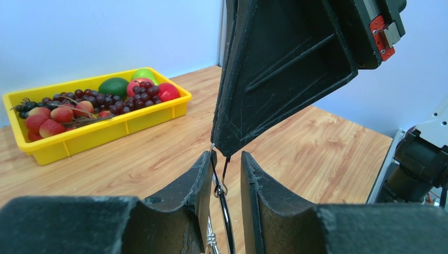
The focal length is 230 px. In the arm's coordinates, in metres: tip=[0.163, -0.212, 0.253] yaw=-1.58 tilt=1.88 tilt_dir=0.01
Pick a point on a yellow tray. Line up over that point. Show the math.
Yellow tray: pixel (50, 149)
Spot straight below the gripper: (225, 155)
Error right in the picture ≈ -0.322 m
Error up in the picture ≈ 0.225 m
Picture right, in the arm's axes = (cos(yaw), sin(yaw)) = (cos(-1.58), sin(-1.58)) = (-0.009, -1.000)
Picture up, in the arm's axes = (-sin(yaw), cos(yaw)) = (1.000, -0.009)
Move = error right * picture right + error up * picture up = -0.322 * (-0.009, -1.000) + 0.225 * (1.000, -0.009) = (0.228, 0.320) m
Target = tip + move = (0.163, -0.212) + (0.228, 0.320) = (0.391, 0.108) m
Length of the move = sqrt(0.228^2 + 0.320^2) = 0.393 m
Lined up to begin with (within 0.02 m)? 0.393 >= 0.02, so no
